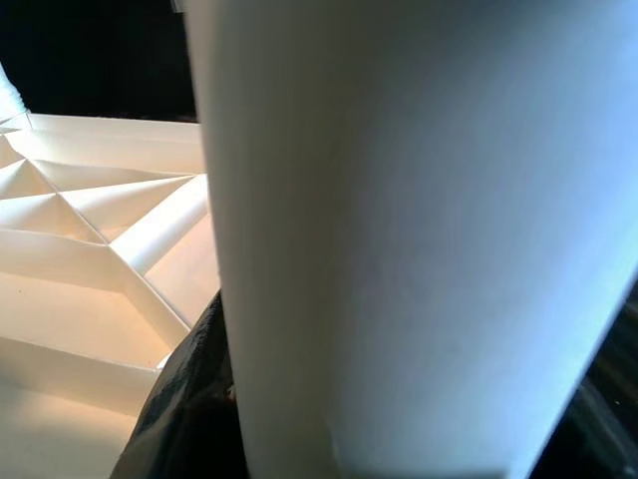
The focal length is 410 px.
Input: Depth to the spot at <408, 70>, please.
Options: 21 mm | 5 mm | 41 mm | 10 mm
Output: 41 mm
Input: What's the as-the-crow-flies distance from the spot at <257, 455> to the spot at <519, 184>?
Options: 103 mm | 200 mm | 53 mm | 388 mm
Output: 53 mm
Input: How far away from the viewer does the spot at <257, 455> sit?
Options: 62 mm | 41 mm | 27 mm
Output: 62 mm
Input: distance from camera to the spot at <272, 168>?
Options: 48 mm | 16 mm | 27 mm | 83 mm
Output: 48 mm
